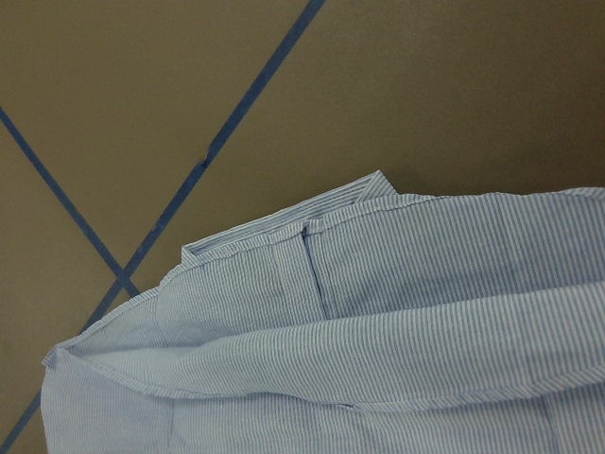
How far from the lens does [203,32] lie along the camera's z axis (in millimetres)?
335

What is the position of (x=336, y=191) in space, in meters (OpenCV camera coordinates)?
(0.021, -0.022, 0.285)

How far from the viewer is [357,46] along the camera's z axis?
11.08 inches

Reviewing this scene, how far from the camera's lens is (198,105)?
33.6 cm

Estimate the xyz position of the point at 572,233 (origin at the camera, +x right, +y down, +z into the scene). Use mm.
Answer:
(138, 4, 225)

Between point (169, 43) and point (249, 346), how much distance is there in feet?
0.805

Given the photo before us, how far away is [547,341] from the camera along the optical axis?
0.209 meters

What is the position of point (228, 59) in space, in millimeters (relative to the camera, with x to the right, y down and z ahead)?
(-56, -123, 322)

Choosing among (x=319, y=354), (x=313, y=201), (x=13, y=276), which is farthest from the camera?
(x=13, y=276)

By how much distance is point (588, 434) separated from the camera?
0.224m

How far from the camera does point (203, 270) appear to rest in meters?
0.322

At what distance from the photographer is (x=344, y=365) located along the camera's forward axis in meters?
0.263

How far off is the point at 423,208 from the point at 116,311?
26.1 centimetres

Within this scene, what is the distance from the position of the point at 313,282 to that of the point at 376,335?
0.184ft

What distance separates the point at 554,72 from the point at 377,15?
0.360 ft

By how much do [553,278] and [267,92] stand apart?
0.214m

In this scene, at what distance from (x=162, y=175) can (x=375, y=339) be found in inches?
8.42

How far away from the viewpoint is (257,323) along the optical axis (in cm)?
30.2

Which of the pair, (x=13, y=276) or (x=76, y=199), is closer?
(x=76, y=199)

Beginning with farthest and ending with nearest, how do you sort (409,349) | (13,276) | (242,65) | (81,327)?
(13,276), (81,327), (242,65), (409,349)

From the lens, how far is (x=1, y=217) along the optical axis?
45.1 centimetres

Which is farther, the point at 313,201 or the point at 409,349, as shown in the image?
the point at 313,201
